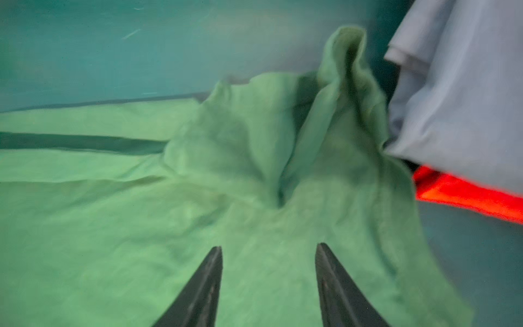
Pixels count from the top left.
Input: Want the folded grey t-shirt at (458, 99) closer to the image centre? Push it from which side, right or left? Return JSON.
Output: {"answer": "right"}
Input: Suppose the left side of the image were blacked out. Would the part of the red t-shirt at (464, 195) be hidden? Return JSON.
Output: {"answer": "no"}
